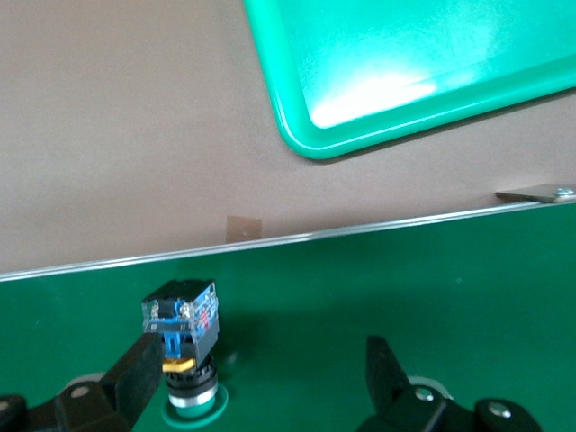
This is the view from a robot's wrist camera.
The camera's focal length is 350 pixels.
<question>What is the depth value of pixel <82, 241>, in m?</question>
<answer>0.311</answer>
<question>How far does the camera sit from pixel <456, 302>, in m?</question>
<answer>0.189</answer>
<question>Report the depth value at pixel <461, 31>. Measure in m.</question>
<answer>0.232</answer>
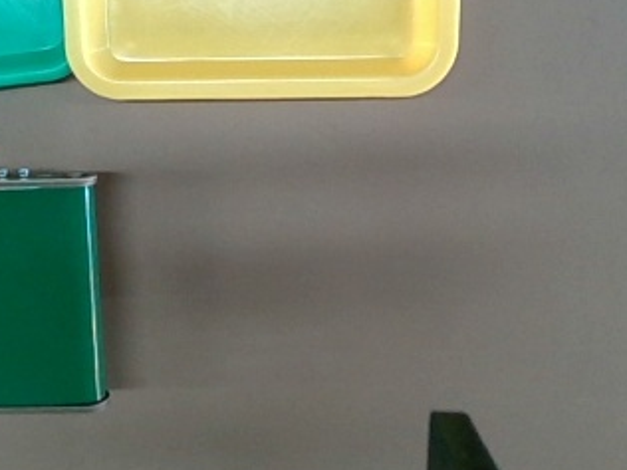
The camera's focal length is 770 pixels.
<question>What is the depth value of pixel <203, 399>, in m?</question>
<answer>0.603</answer>
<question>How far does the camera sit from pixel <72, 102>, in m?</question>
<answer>0.535</answer>
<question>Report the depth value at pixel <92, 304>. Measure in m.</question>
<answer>0.508</answer>
